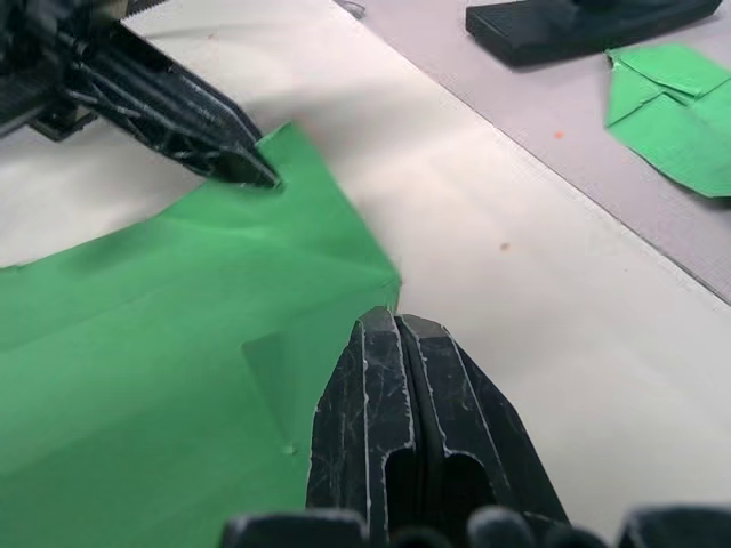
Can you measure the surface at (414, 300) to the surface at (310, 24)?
24.2 cm
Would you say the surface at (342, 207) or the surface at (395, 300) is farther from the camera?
the surface at (342, 207)
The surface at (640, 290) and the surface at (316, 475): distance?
18.1 cm
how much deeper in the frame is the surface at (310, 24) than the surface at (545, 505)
26.3 cm
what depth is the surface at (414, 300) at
18.0 cm
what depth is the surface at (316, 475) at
6.1 cm
